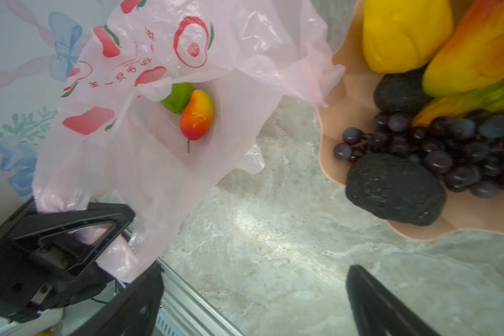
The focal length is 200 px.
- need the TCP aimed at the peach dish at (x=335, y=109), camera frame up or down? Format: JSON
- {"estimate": "up"}
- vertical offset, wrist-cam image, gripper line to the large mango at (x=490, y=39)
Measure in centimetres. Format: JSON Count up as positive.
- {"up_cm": 9.9}
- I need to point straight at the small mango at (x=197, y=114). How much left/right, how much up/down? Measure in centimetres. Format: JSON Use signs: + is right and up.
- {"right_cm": -10.8, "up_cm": 0.6}
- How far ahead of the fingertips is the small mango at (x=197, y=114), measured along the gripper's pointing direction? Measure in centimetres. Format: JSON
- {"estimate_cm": 27.8}
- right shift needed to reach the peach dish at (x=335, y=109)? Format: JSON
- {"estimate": true}
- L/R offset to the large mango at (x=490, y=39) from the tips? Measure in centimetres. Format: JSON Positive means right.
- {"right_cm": 16.9}
